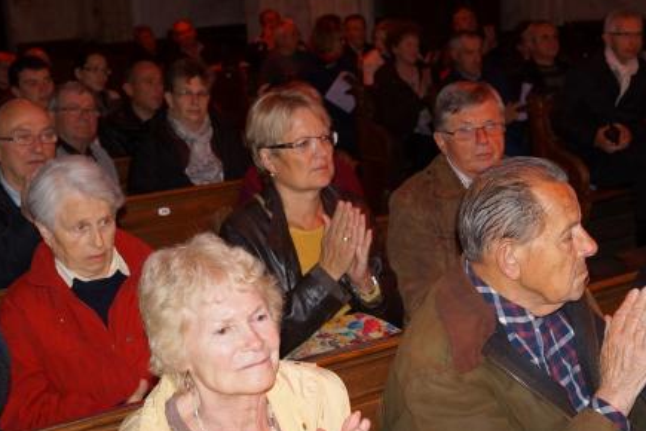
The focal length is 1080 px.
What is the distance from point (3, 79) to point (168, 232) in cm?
442

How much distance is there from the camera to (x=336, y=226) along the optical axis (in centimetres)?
321

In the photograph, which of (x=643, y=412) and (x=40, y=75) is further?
(x=40, y=75)

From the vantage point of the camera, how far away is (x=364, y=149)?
25.2ft

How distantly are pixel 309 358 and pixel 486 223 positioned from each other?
813 mm

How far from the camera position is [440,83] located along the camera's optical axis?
8.02 meters

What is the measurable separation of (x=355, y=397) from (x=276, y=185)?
910 mm

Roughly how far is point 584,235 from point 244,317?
0.82 m

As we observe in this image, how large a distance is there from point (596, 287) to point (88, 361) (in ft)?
4.93

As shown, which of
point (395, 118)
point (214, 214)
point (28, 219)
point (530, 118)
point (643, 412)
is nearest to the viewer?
point (643, 412)

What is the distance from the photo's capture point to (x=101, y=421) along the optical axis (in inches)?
102

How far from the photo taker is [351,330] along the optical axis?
3.45m

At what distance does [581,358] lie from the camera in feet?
8.43

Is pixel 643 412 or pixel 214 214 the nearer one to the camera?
pixel 643 412

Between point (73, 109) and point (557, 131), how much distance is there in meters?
2.96

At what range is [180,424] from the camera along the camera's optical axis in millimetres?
2143

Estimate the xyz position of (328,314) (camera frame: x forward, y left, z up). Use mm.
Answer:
(3202, -19, -291)

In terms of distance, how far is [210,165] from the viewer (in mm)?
5608

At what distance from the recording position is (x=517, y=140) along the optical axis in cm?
724

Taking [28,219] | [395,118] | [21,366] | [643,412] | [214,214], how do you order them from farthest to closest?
[395,118] → [214,214] → [28,219] → [21,366] → [643,412]

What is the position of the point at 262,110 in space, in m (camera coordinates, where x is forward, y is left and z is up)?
(3.59, 0.20, 0.35)

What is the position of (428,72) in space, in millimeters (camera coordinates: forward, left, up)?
(8382, -826, 1124)
